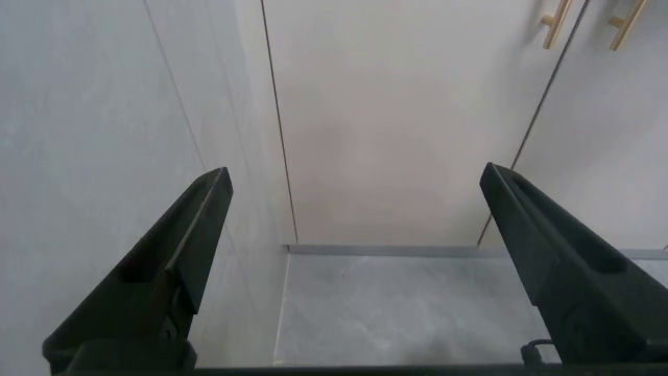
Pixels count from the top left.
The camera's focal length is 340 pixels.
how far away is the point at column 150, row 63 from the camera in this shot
23.4 cm
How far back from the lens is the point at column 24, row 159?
14.5 cm
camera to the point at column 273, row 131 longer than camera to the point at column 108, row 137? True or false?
True
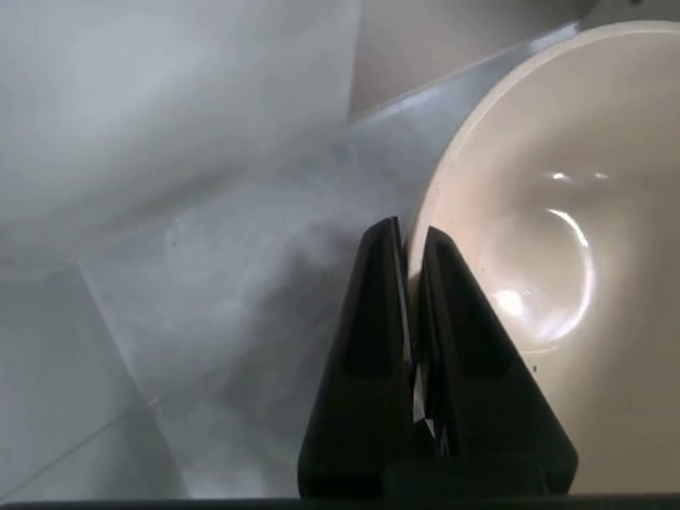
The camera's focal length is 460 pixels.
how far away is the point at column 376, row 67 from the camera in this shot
61.8 cm
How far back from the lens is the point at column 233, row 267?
70.9 cm
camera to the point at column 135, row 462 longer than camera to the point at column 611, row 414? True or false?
True
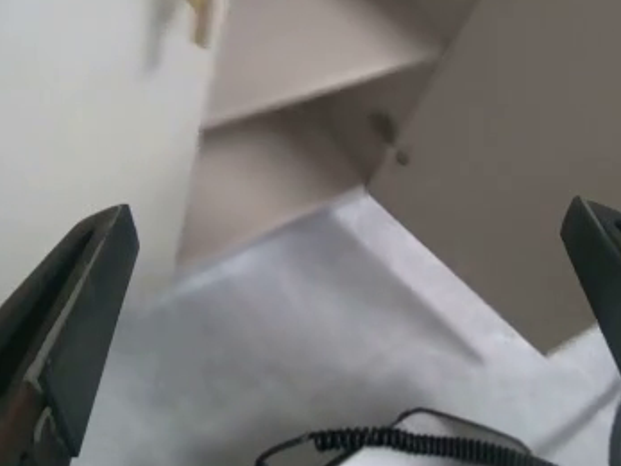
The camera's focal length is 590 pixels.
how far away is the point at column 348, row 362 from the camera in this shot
93.1 cm
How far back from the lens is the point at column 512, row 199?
80.4 cm
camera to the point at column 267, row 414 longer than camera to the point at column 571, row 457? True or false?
False
